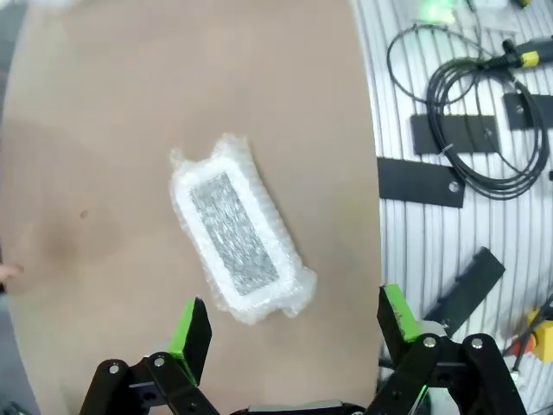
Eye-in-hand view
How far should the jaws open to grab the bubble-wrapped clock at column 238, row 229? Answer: Just about 0.081 meters.
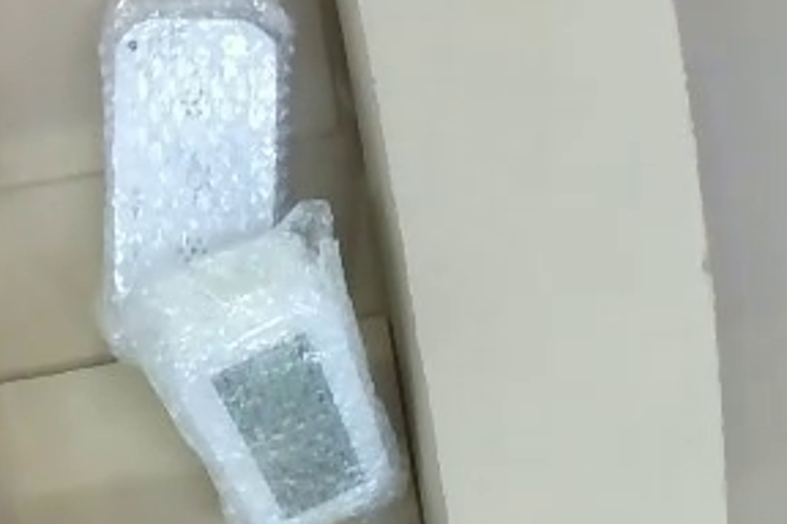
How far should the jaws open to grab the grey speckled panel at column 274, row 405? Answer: Just about 0.040 meters.
